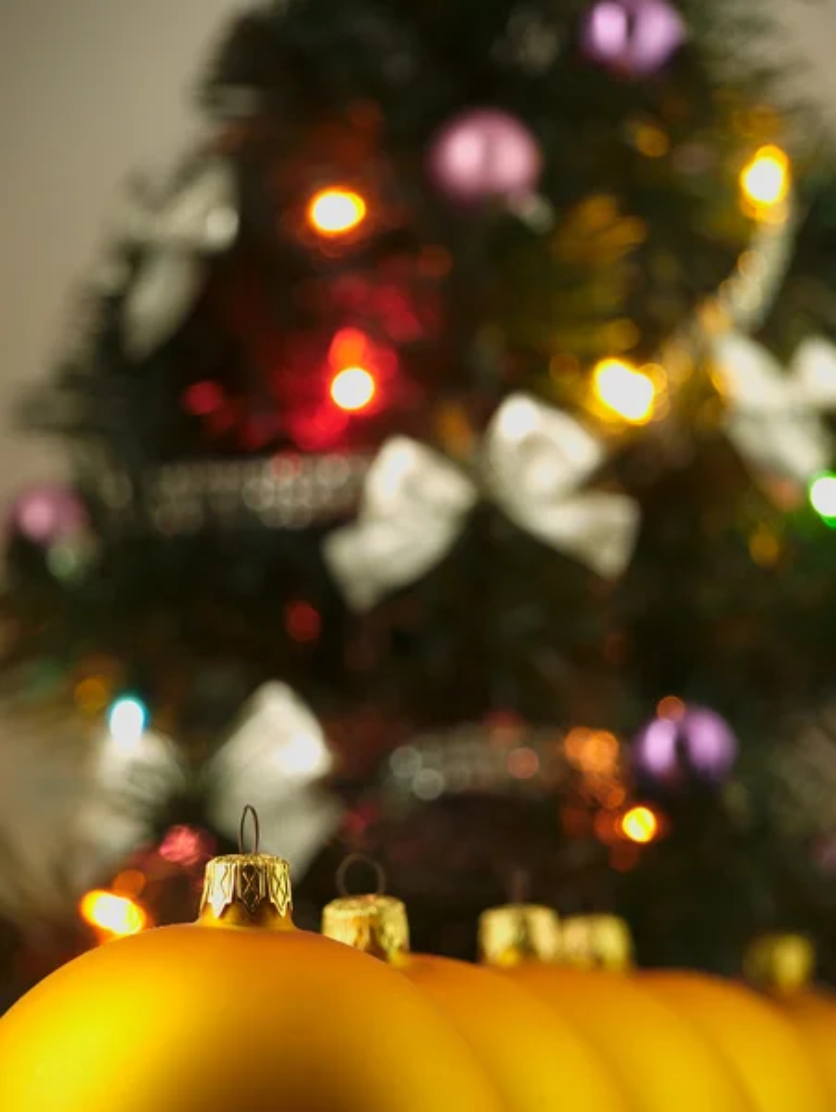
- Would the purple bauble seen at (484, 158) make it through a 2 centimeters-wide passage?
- no
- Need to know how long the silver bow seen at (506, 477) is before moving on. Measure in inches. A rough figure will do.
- 4 inches or so.
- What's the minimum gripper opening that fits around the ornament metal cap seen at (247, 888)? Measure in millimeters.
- I'd put it at 17 millimeters.
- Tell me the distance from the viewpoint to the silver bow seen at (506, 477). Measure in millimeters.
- 840 millimeters from the camera.
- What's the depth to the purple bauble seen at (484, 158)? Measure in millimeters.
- About 861 millimeters from the camera.
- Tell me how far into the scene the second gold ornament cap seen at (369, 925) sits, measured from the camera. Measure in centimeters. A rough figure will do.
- It's about 50 centimeters away.
